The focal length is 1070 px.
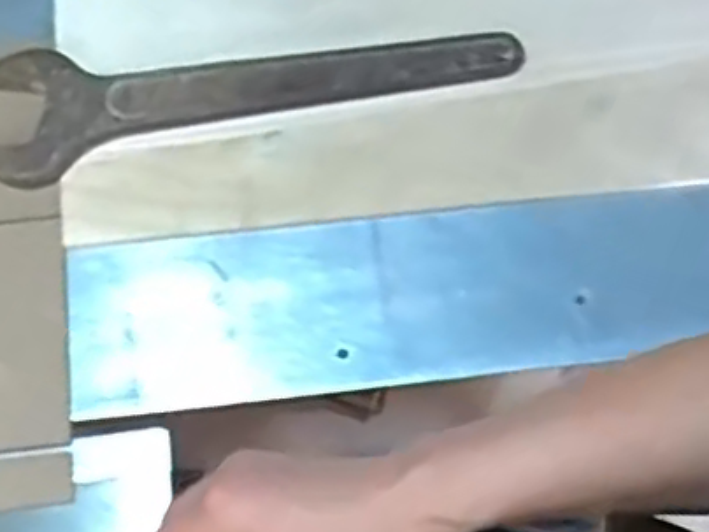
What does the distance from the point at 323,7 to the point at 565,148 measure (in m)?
0.19

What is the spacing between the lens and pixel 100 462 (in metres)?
0.61

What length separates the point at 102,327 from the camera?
63.2cm

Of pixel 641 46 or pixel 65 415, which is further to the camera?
pixel 641 46

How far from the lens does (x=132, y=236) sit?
2.163ft

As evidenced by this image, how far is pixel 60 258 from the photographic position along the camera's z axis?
650mm

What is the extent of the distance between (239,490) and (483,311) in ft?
0.75

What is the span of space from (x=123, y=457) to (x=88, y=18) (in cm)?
30.8

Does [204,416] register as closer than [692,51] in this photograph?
Yes

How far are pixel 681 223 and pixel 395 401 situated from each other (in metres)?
0.22

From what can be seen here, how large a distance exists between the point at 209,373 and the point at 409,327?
12.4 centimetres

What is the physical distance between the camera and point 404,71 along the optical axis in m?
0.69

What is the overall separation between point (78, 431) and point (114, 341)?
0.06 m

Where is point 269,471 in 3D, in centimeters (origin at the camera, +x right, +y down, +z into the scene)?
(-4.0, 9.6, 49.6)

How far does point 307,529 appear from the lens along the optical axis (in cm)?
48.1

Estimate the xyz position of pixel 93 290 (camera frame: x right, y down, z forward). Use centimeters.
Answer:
(-15.9, 1.5, 64.2)

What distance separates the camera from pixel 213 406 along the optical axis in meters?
0.62

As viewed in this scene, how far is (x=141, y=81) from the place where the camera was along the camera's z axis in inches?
26.94

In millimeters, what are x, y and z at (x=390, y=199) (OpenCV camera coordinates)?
(23, -42, 683)

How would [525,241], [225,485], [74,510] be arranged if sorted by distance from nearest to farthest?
[225,485] → [74,510] → [525,241]

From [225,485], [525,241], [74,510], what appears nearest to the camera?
[225,485]

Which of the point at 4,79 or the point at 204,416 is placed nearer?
the point at 204,416

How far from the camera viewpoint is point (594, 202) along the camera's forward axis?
69.3cm
